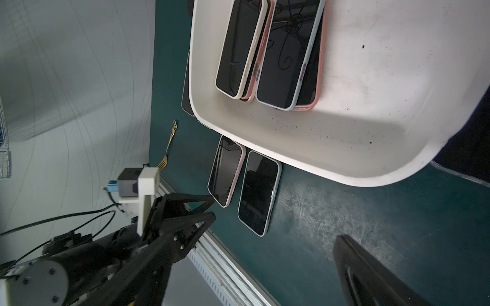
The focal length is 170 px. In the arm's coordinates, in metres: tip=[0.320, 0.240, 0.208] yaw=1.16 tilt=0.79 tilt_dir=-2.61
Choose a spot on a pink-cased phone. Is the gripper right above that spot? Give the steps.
Pink-cased phone: at (305, 107)
Where the gripper would land: (336, 184)
Offset right in the image ≈ -0.037 m
Offset up in the image ≈ 0.102 m
Image right, in the arm's axes = (cos(yaw), sin(yaw)) = (cos(1.16), sin(1.16)) = (0.399, 0.917)
Image up, in the arm's axes = (-sin(yaw), cos(yaw)) = (-0.917, 0.399)
Move = offset right × image right + offset up × image up = -0.037 × (0.399, 0.917) + 0.102 × (-0.917, 0.399) = (-0.108, 0.007) m
New position = tip + move = (0.320, 0.240) + (-0.108, 0.007) = (0.212, 0.247) m
Distance to move = √((-0.108)² + 0.007²) = 0.108 m
Lined up (within 0.02 m)? 0.108 ≥ 0.02, so no
